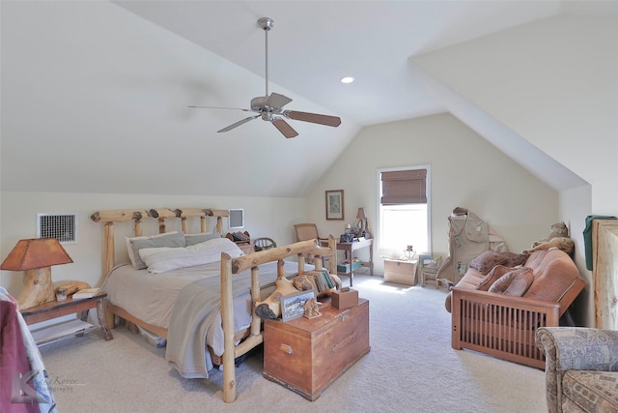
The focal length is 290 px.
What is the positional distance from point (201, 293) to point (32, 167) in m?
2.08

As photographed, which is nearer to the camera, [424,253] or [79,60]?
[79,60]

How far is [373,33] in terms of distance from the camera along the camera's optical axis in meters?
2.46

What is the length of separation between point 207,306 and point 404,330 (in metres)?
2.12

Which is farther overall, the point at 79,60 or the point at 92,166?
the point at 92,166

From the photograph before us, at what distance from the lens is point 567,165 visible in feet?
7.75

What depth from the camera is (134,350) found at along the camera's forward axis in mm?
2760

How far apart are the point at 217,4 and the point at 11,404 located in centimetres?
238

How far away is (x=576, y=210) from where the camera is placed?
2.80 meters

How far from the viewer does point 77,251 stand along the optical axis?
3.22 metres

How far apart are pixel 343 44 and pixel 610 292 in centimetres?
282

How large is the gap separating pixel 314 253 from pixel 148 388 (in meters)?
1.70

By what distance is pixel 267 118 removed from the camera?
2.44m

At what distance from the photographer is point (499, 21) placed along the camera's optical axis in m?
2.38

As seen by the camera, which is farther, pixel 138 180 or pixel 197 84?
pixel 138 180

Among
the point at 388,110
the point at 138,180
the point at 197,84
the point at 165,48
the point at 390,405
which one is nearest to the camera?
the point at 390,405

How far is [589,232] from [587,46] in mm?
1442

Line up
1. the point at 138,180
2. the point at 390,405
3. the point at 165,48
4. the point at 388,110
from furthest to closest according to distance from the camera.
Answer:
the point at 388,110 > the point at 138,180 > the point at 165,48 > the point at 390,405

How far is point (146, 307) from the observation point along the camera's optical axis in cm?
269

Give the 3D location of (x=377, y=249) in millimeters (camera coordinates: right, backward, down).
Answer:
(1283, -5504, 801)

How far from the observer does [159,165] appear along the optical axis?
359cm

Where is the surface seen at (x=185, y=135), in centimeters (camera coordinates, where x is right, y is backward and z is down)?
(-144, -341, -82)

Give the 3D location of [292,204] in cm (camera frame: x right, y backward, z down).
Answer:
(-35, -614, -4)
